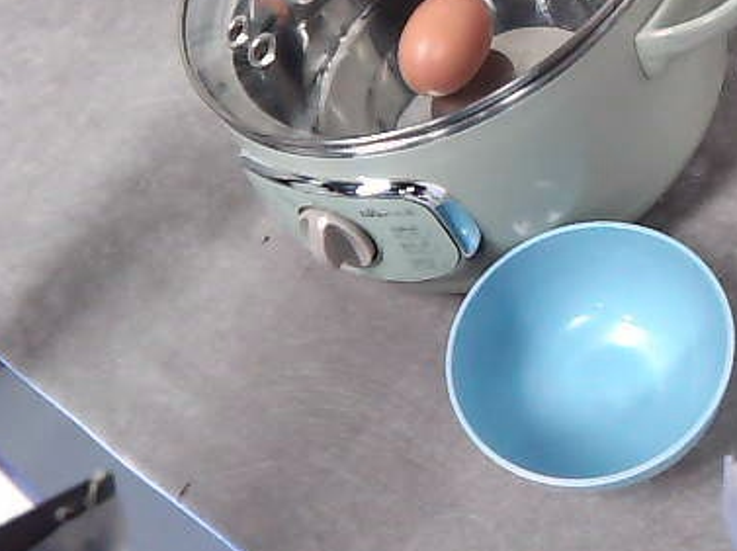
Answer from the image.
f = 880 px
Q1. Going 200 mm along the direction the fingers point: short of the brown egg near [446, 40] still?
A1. Yes.

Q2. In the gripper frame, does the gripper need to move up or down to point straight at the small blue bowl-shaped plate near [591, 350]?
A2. Down.

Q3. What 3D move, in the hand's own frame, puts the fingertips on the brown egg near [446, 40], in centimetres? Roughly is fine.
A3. Right by 1 cm, up by 5 cm, forward by 34 cm.

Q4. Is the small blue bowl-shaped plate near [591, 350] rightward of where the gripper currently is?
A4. Yes.

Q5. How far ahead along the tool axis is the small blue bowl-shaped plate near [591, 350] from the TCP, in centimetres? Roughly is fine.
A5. 27 cm.

